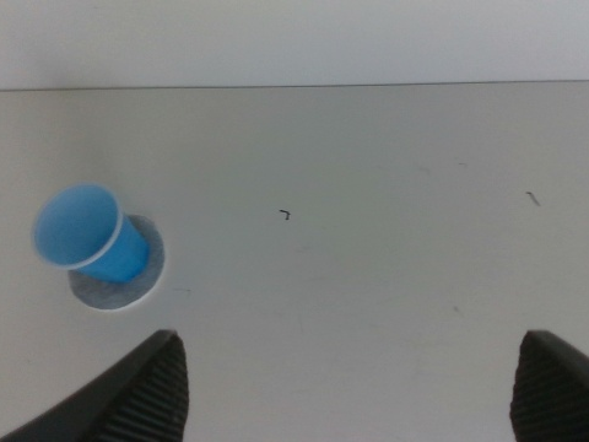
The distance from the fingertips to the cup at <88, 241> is 37.0 cm.
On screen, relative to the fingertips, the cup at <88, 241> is higher.
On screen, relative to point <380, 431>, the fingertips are higher.
